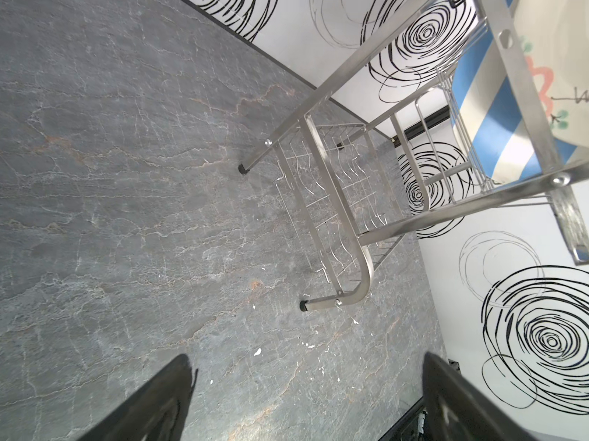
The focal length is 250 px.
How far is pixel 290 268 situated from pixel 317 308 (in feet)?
0.240

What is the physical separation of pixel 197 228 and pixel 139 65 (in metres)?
0.213

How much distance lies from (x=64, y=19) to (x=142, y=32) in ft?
0.272

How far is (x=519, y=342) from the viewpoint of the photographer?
2.027 feet

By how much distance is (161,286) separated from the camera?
0.280m

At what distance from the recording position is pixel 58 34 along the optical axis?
28.3 centimetres

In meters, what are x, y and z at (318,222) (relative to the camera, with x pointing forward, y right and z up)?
(0.483, 0.048, -0.005)

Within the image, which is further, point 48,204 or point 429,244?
point 429,244

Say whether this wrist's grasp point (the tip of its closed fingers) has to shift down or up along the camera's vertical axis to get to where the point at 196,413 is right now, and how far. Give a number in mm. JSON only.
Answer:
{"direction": "down", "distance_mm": 139}

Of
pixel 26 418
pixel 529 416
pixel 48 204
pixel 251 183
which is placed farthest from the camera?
pixel 529 416

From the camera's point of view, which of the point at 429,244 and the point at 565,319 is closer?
the point at 565,319

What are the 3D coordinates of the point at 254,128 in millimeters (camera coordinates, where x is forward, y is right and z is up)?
(443, -69, 151)

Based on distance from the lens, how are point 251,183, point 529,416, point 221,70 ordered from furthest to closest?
point 529,416 > point 221,70 > point 251,183

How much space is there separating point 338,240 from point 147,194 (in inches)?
13.58

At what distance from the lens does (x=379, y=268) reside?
0.586 meters

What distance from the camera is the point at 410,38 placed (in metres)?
0.575

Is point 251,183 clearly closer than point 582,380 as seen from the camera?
Yes

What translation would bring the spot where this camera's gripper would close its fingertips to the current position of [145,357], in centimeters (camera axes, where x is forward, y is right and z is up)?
(16.0, -15.2, -7.6)

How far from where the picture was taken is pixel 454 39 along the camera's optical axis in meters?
0.586

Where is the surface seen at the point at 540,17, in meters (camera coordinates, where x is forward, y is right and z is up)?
(0.226, 0.237, 0.183)

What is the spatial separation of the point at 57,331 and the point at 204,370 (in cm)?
13.6

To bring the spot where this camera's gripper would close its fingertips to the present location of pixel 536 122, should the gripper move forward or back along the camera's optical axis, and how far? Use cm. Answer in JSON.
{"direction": "forward", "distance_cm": 7.7}

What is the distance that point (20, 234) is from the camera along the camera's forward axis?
0.735 feet

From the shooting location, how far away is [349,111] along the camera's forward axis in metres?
0.748

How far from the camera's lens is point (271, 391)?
1.067 ft

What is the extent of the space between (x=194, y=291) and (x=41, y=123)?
0.212 metres

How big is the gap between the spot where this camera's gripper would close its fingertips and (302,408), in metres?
0.320
